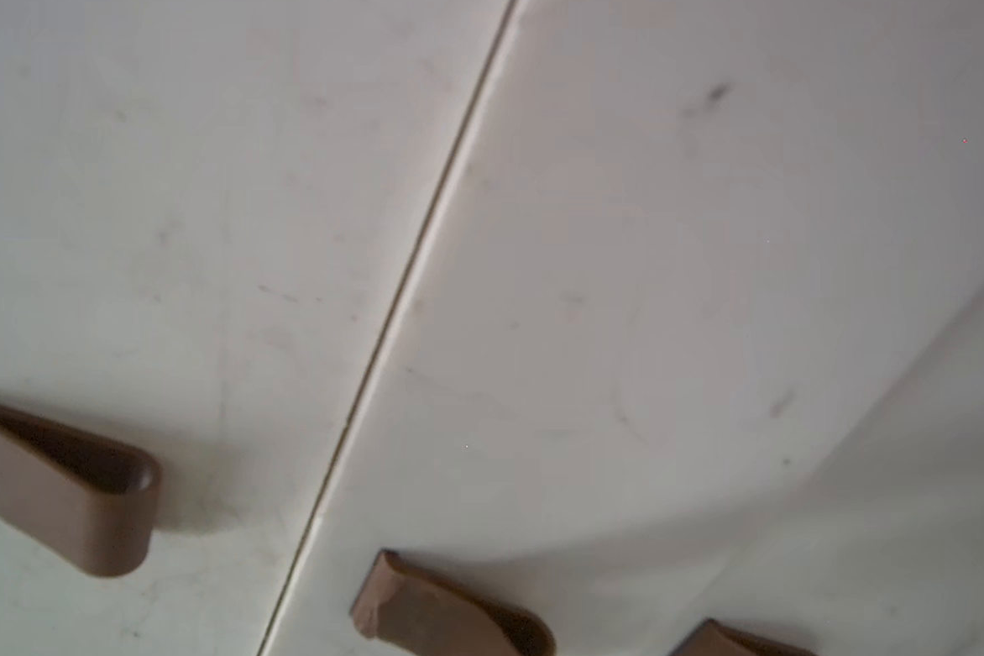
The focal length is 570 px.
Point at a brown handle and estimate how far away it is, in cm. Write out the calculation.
Position in the image: (61, 480)
Endpoints: (26, 533), (62, 424)
Size in pixels = √((62 − 26)² + (533 − 424)²) = 115 px
True size ≈ 2.0 cm
Depth = focal length × true size ÷ size in pixels = 570 × 2.0 ÷ 115 = 9.9 cm
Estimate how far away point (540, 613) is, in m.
0.12
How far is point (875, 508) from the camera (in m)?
0.11
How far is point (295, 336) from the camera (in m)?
0.09
